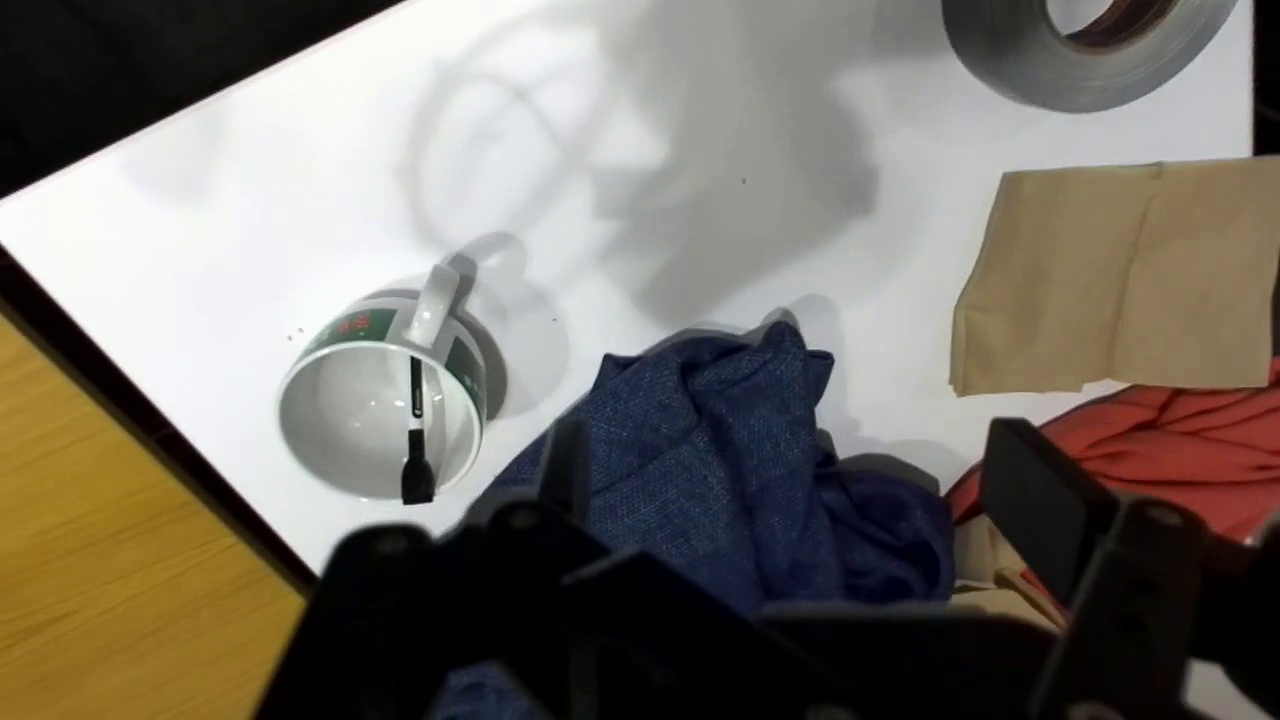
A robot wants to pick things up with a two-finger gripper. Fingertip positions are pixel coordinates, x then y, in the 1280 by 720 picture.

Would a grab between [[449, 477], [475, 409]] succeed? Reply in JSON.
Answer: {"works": false, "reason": "finger_hits_object"}

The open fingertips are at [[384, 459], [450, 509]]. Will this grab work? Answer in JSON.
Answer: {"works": false, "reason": "slips"}

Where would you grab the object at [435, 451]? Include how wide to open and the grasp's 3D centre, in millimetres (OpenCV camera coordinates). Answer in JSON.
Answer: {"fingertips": [[436, 382], [493, 345]], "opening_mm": 46, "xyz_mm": [-114, 1, 463]}

